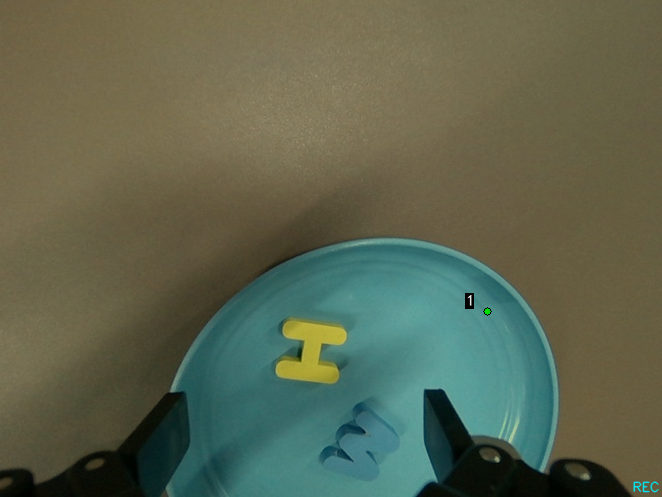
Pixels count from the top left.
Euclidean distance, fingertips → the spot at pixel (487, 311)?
~10.5 cm.

